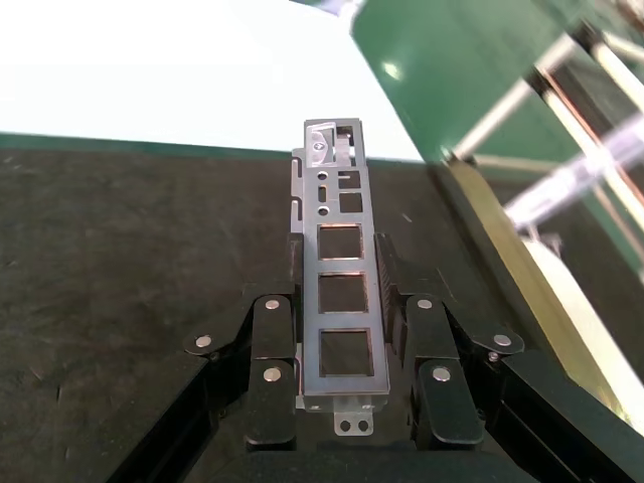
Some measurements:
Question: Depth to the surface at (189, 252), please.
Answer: roughly 9.0 in

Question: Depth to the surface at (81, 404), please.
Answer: roughly 6.6 in

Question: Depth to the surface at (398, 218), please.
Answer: roughly 12.7 in

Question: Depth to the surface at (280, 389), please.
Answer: roughly 3.6 in

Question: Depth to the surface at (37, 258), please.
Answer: roughly 7.5 in

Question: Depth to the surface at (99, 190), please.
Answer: roughly 8.7 in

